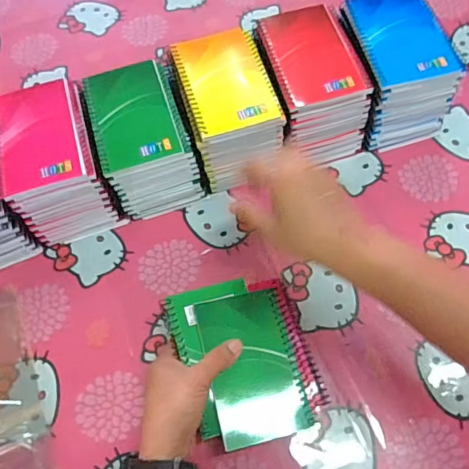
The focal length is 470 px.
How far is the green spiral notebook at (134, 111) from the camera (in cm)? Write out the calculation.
Opposite edges: (119, 68), (147, 162)
True size ≈ 10.2 cm
Apparent size = √((147 - 119)² + (162 - 68)²) = 98 px
Distance = focal length · true size / apparent size = 470 · 10.2 / 98 = 48.9 cm
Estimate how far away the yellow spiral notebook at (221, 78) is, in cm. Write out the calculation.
Opposite edges: (211, 35), (242, 129)
True size ≈ 10.3 cm
Apparent size = √((242 - 211)² + (129 - 35)²) = 99 px
Distance = focal length · true size / apparent size = 470 · 10.3 / 99 = 48.9 cm
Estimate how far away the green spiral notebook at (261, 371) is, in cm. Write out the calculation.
Opposite edges: (243, 293), (277, 439)
True size ≈ 13.7 cm
Apparent size = √((277 - 243)² + (439 - 293)²) = 150 px
Distance = focal length · true size / apparent size = 470 · 13.7 / 150 = 42.9 cm
